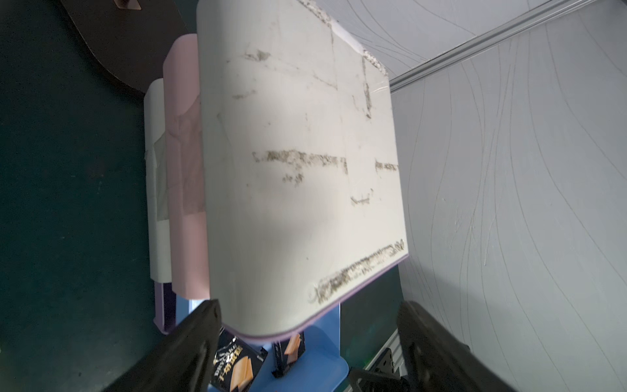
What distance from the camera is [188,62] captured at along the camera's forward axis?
16.6cm

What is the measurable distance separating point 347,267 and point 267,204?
6.9 centimetres

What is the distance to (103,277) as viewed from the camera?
219 millimetres

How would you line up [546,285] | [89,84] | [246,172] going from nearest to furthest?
[246,172]
[89,84]
[546,285]

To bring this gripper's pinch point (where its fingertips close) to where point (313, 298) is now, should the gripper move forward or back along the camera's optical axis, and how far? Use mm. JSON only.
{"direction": "forward", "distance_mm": 24}

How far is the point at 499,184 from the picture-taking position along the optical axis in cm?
58.9

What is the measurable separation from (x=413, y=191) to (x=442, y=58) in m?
0.38

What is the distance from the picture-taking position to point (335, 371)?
276 mm

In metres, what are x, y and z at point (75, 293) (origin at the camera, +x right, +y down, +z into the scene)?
(-0.219, 0.089, 0.205)

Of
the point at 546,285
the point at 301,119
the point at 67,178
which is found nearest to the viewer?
the point at 301,119

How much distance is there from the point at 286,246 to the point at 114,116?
0.27 m

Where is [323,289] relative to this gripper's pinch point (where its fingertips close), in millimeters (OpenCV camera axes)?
(7, 2, 30)

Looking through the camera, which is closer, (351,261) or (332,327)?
(351,261)

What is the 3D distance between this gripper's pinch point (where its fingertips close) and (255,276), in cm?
3.2

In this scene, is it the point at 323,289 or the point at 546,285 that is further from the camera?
the point at 546,285

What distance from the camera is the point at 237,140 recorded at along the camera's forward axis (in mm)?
110

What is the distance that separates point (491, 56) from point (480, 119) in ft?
0.51

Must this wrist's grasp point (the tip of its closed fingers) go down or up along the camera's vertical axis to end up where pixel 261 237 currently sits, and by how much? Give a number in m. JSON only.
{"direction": "up", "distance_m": 0.029}

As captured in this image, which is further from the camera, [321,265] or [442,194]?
[442,194]

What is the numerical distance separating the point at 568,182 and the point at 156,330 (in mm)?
836

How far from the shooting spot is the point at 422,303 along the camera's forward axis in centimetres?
73.1

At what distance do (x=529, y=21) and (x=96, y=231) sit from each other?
90.6cm

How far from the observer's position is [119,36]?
0.808ft

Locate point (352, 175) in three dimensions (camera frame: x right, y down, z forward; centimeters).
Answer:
(3.0, -1.1, 16.0)

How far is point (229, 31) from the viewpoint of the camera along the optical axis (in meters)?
0.11

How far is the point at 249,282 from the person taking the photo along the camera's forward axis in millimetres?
107

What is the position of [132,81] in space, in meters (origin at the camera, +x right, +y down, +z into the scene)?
(-0.204, -0.118, 0.251)
